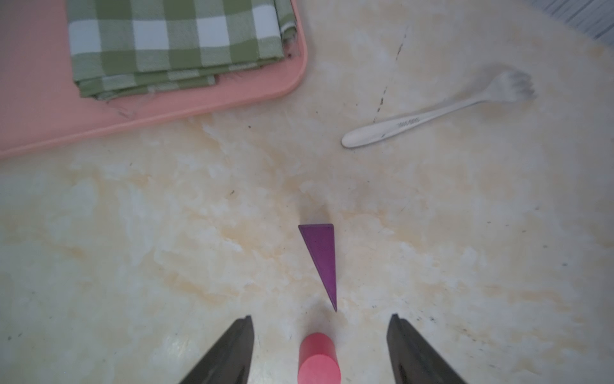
**Question:** Counting objects from the left edge of the photo, would the purple wedge at (320, 259) be counted before the metal fork at (431, 113)?
**Answer:** Yes

**Question:** After a horizontal flip of the picture, which one should I tell a viewer is the leftmost, the pink cylinder at (318, 359) or the metal fork at (431, 113)?
**Answer:** The metal fork

**Question:** If you convert top-origin pixel y to y-up coordinates using y' = height - y, which has the smaller y', the metal fork at (431, 113) or the pink cylinder at (318, 359)?
**Answer:** The pink cylinder

